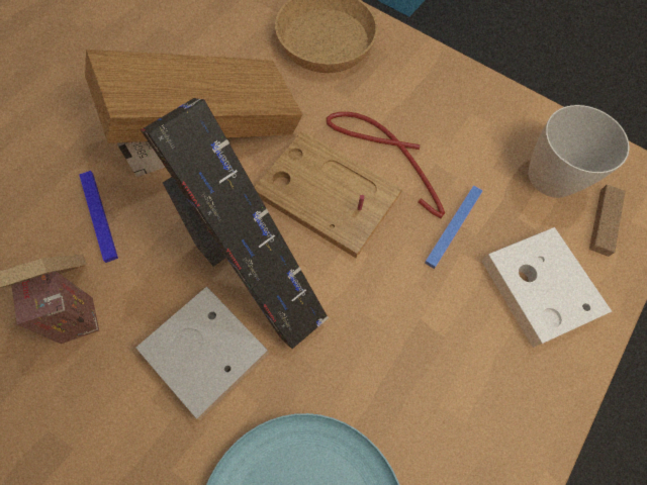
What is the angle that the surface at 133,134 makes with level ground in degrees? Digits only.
90
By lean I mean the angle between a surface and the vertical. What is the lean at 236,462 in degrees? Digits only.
68
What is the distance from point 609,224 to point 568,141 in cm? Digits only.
11.8
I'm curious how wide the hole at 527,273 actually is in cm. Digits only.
2.2
